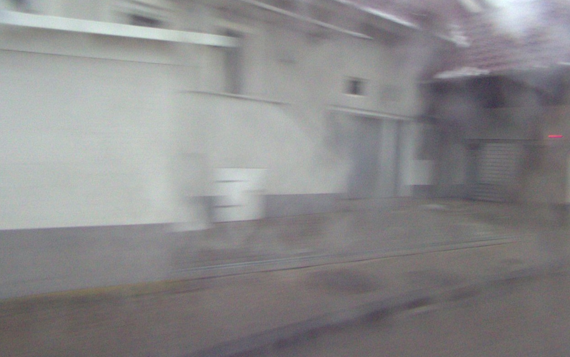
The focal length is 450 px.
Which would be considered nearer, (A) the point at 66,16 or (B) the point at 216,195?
(A) the point at 66,16

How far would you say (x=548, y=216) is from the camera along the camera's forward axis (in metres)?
10.3

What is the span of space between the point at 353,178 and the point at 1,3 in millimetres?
9695

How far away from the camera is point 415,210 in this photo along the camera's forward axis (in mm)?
9947

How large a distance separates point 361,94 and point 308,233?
5.95 m

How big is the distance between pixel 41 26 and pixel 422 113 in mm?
11963

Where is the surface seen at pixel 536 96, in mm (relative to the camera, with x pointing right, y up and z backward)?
(7249, 2277, -13133)

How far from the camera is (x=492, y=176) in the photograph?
1412cm

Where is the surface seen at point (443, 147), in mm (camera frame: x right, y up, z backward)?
(5195, 999, -14907)

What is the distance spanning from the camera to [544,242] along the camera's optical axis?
773 cm

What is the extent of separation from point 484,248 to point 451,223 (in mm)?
1809

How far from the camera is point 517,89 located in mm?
15180

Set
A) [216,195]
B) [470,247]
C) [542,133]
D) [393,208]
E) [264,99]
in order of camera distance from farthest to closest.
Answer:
[542,133] → [393,208] → [264,99] → [216,195] → [470,247]

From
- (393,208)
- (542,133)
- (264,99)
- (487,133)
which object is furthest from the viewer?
(487,133)

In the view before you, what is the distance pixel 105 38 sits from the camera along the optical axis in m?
4.15

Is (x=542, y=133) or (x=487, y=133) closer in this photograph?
(x=542, y=133)

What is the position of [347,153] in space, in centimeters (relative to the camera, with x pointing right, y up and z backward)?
(167, 65, -1199)

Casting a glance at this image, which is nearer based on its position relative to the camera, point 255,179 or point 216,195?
point 216,195

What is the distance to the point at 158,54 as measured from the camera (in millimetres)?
4426

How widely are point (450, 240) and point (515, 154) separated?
31.7 feet

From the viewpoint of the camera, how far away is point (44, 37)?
387 cm

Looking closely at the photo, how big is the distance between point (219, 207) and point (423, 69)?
8.21m

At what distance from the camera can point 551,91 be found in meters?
13.8
